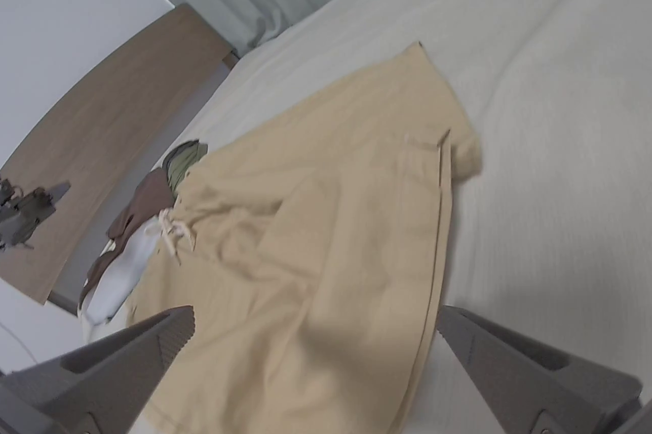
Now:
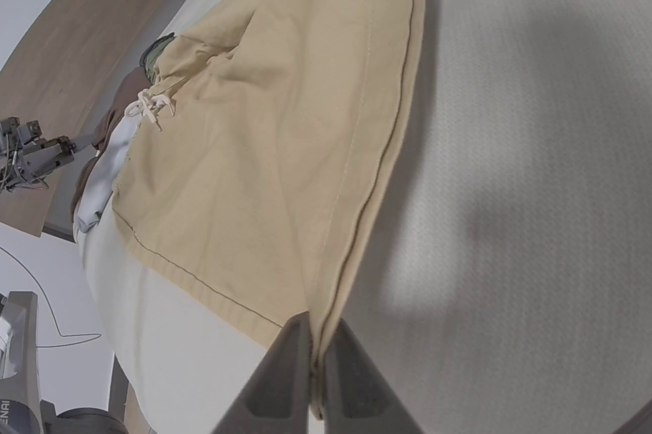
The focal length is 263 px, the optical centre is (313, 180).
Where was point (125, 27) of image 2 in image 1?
[153, 114]
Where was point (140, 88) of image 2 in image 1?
[161, 201]
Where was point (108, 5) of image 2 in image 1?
[139, 90]
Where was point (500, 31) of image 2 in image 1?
[531, 307]
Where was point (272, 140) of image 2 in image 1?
[299, 367]
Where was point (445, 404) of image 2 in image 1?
out of view
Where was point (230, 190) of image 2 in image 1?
[256, 399]
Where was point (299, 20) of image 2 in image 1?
[331, 251]
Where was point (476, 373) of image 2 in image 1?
out of view
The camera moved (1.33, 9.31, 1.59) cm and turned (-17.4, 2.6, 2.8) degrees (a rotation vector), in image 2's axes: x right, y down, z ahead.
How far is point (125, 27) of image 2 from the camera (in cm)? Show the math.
Match in image 1: (153, 114)
Lens distortion: too large to triangulate
Depth ≈ 85.3 cm
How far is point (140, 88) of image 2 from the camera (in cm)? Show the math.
Match in image 1: (161, 201)
Lens distortion: too large to triangulate
Depth ≈ 48.0 cm
